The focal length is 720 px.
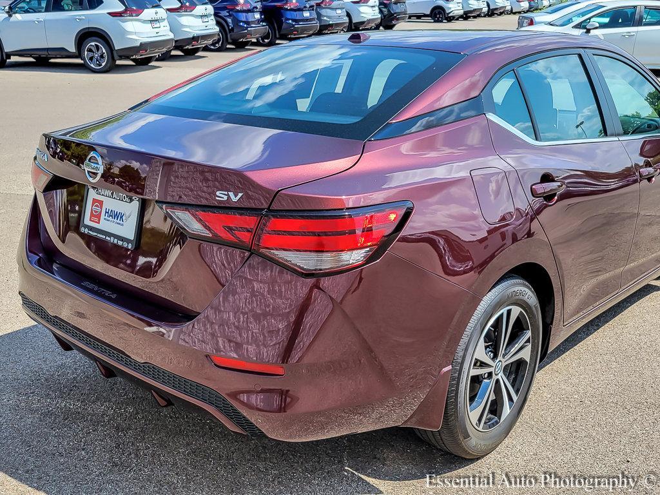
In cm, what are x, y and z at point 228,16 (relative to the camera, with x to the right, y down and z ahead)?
(-269, -613, 1922)

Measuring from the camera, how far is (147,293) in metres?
2.48

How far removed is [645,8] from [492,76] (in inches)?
571

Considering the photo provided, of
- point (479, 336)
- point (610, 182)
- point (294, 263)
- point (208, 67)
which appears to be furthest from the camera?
point (208, 67)

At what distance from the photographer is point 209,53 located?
19.8 meters

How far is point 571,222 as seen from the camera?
299 centimetres

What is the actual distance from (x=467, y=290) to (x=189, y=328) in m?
0.94

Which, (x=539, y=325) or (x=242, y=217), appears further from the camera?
(x=539, y=325)

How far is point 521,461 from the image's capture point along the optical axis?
289cm

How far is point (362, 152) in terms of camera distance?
2.39 m

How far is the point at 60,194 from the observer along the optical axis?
110 inches

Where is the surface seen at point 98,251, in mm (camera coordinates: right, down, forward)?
(-837, 13, 2627)

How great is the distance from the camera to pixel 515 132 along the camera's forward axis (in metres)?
2.88

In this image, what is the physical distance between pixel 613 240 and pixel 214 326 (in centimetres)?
204

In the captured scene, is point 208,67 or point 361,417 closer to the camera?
point 361,417

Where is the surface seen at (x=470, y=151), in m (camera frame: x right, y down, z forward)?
(0.51, -0.35, 2.63)

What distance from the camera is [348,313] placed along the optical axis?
222 centimetres

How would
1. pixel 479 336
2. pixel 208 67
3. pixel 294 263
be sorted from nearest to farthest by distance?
pixel 294 263 < pixel 479 336 < pixel 208 67

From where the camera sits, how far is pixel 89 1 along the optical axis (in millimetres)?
15188

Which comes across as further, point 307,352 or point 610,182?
point 610,182

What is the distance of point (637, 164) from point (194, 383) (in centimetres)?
243

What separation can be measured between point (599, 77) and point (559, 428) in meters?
1.72

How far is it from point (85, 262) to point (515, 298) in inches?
63.9
